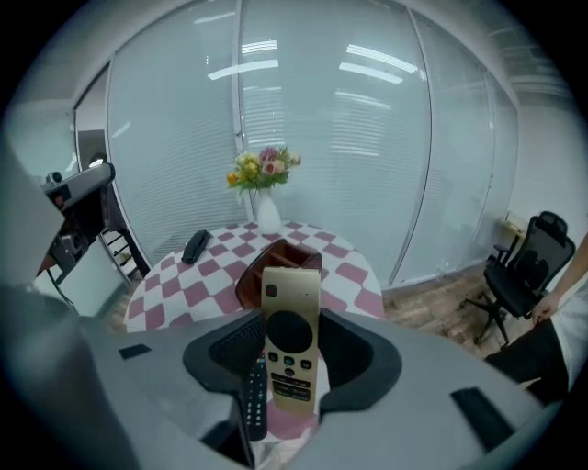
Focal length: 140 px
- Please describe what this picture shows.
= A gripper holds a remote control above a table with a checkered cloth, on which a vase of flowers stands, in a room with glass partitions.
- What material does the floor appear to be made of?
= Wood or wood-look planks
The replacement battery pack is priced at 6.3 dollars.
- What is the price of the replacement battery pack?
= The replacement battery pack is priced at 6.3 dollars.
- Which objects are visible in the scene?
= Remote controls, flowers, vase, table, brown holder, office chair
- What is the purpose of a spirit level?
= A spirit level is used to check whether a surface is horizontal or vertical.
- which is deeper pixel x=404, y=256 or the remote control at x=292, y=341
= pixel x=404, y=256
